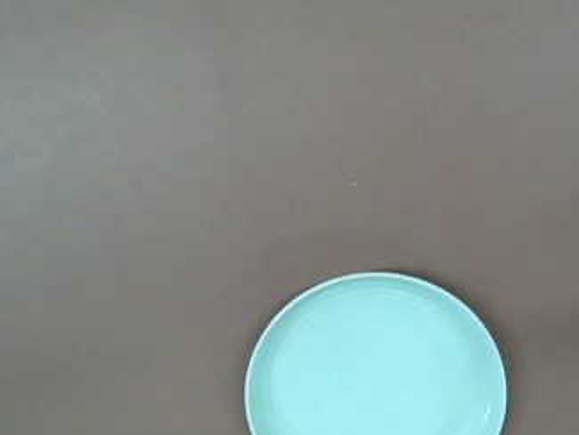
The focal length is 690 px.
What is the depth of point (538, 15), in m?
0.474
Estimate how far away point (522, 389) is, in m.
0.547
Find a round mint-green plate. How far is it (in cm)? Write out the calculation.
Pixel: (375, 378)
Opposite edges: (246, 394), (505, 394)
Apparent size = 505 - 246 = 259 px
True size ≈ 19.7 cm
Distance from the camera = focal length × true size / apparent size = 690 × 19.7 / 259 = 52.5 cm
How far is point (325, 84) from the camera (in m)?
0.486
